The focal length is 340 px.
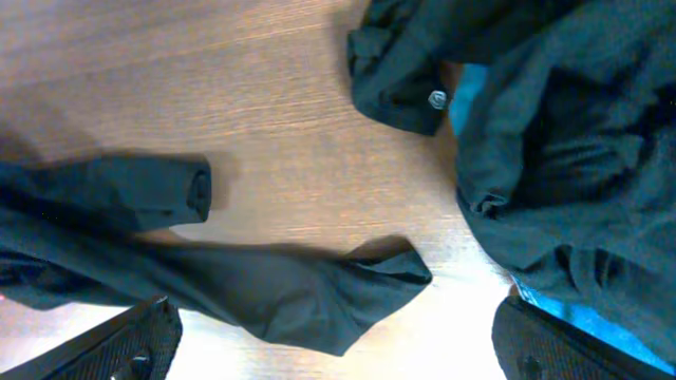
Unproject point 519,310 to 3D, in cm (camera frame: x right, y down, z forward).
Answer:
(4.5, 3.0, 8.4)

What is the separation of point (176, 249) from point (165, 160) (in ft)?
0.340

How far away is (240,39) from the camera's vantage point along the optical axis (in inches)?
14.12

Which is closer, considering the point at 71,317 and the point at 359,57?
the point at 359,57

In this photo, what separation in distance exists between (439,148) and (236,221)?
0.231 m

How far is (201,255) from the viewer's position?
39.2cm

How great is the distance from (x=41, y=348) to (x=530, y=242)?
0.599 meters

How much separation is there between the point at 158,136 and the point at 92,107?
0.094 meters

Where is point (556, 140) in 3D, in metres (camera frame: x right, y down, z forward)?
(0.142, -0.031, 0.219)

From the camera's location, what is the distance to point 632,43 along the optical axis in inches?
8.31

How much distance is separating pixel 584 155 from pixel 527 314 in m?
0.171

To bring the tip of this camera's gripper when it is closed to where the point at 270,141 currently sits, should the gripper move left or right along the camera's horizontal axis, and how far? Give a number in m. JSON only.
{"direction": "left", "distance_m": 0.068}

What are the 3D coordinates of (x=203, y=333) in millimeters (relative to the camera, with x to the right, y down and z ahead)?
(-157, 172, 406)

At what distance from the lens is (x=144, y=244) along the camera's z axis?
0.407m

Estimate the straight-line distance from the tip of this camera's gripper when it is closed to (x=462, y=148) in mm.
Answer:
190

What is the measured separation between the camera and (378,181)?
0.348 m

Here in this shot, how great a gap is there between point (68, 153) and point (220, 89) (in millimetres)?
217

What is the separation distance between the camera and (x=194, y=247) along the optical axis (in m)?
0.395

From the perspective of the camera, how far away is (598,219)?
0.197 m

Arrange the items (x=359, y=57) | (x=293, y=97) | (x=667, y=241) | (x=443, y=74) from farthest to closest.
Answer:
(x=293, y=97)
(x=443, y=74)
(x=359, y=57)
(x=667, y=241)

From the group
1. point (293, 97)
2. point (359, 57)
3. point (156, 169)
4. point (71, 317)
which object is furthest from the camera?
point (71, 317)

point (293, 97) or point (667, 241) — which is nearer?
point (667, 241)

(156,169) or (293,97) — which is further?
(156,169)

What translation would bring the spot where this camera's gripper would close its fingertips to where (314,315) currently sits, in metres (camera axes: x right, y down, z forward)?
(-0.022, 0.099, 0.267)

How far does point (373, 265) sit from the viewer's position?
1.136ft

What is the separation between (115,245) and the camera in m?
0.396

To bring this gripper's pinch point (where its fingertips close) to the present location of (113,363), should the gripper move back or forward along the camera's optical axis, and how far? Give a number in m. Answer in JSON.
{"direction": "back", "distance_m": 0.025}
